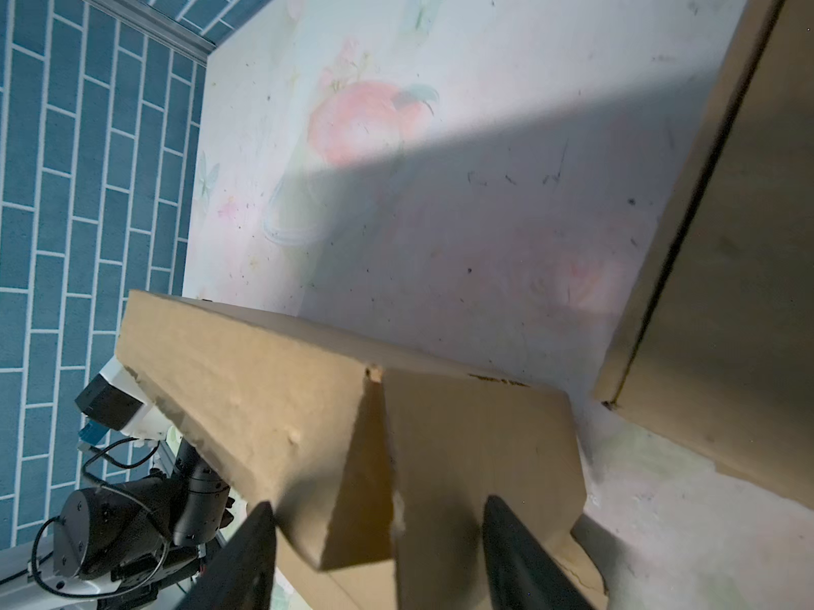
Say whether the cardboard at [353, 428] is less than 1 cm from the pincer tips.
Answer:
no
